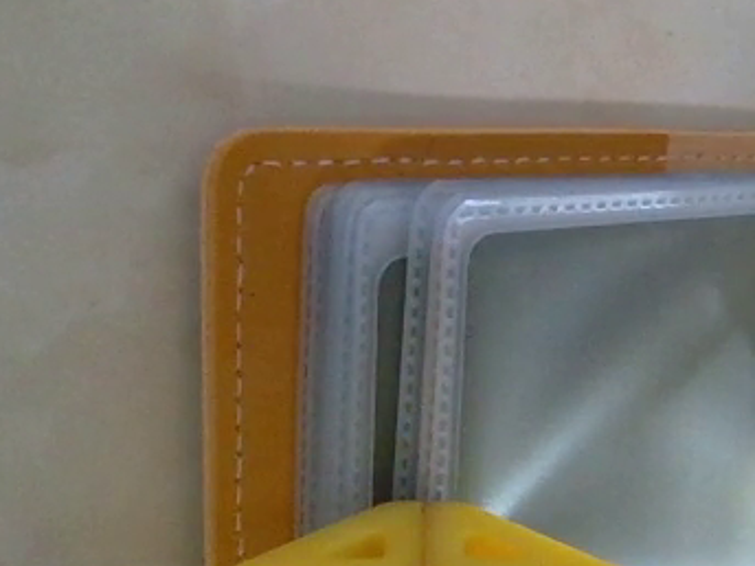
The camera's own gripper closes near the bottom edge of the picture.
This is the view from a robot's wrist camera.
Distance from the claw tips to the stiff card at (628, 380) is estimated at 3.3 centimeters.
